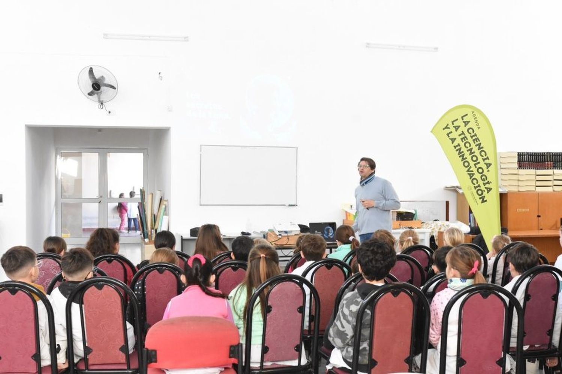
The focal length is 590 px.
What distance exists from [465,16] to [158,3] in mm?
4493

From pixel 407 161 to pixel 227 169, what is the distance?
2.64 metres

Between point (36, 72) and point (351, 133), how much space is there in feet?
14.2

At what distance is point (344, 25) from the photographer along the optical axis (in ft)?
27.8

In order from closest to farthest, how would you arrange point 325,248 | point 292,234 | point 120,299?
point 120,299
point 325,248
point 292,234

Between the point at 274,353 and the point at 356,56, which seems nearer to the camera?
the point at 274,353

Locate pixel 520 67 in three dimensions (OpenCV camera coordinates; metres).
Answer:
(3.66, -1.82, 9.07)

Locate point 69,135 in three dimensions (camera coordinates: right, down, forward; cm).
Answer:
(-403, -99, 1130)

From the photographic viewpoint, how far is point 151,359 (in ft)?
7.43

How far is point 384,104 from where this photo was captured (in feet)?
28.2

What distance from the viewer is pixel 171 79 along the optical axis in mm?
8000

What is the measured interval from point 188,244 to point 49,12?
11.7 feet

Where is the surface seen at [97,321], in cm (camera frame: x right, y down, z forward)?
(-90, 66, 291)

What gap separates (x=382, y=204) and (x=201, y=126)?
9.80 feet

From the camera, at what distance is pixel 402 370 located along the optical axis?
9.21 ft

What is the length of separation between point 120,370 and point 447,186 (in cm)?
666

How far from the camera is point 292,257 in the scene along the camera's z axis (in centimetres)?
432

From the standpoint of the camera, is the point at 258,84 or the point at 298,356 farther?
the point at 258,84

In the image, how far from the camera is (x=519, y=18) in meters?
9.09

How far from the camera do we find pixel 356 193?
6641mm

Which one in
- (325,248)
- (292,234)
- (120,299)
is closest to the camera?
(120,299)

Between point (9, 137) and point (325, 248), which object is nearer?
point (325, 248)

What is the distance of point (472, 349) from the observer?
111 inches
